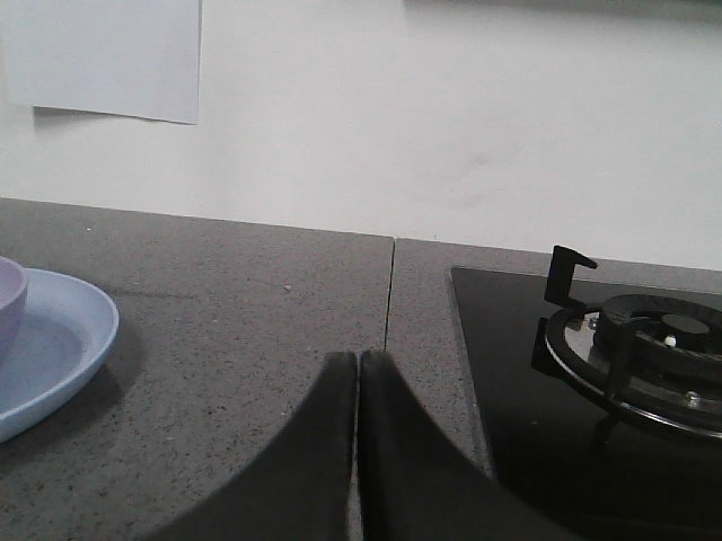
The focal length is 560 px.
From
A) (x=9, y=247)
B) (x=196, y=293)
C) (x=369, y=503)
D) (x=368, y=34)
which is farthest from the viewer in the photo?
(x=368, y=34)

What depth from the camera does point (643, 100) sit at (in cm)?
58.7

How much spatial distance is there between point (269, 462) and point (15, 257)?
0.525 m

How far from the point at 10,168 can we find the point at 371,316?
0.510 m

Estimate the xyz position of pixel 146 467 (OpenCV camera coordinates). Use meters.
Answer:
(-0.102, 0.102, 0.265)

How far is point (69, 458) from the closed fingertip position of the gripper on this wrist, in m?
0.212

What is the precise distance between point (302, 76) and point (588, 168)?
1.077 ft

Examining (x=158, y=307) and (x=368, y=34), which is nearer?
(x=158, y=307)

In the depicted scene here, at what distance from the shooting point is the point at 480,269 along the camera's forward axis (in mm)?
565

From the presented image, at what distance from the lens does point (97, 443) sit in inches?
10.90

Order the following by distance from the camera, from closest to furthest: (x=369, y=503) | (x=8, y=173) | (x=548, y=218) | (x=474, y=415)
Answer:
(x=369, y=503), (x=474, y=415), (x=548, y=218), (x=8, y=173)

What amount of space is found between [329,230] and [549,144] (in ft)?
0.870

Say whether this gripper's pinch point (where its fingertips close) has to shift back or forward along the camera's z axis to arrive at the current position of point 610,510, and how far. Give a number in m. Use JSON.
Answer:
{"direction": "forward", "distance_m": 0.140}

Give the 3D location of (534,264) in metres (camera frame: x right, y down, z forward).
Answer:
(0.185, 0.013, 0.600)

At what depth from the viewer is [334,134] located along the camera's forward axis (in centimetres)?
62.9

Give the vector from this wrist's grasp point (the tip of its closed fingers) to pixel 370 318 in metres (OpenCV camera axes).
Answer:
(0.007, 0.023, 0.325)

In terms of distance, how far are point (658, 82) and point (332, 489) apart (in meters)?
0.632

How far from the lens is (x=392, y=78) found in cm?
60.3

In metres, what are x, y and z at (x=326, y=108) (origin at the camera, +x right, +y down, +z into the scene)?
(-0.039, -0.160, 0.620)

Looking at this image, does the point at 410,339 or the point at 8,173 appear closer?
the point at 410,339

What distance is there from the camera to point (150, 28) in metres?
0.604

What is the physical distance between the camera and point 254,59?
612mm

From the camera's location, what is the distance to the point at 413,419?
8.7 centimetres

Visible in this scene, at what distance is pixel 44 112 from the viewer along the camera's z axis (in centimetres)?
64.8

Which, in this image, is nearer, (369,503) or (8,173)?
(369,503)

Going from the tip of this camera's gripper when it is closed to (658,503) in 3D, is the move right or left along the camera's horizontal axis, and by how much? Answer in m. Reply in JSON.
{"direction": "right", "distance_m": 0.141}

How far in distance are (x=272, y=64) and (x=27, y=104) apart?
282mm
